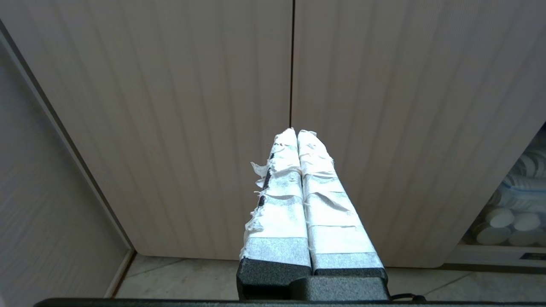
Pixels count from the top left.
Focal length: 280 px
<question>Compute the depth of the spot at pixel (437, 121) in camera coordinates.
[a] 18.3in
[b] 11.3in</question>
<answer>a</answer>
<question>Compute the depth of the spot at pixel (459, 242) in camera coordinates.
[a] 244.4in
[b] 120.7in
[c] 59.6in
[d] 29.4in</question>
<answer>d</answer>
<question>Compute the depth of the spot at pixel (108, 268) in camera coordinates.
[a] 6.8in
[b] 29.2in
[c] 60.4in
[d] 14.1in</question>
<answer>b</answer>
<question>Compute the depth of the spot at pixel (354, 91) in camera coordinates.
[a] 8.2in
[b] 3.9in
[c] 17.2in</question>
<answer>c</answer>
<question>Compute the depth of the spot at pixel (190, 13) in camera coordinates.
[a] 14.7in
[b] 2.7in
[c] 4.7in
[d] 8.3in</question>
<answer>a</answer>
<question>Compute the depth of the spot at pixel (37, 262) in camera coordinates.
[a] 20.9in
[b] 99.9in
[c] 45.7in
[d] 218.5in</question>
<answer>a</answer>
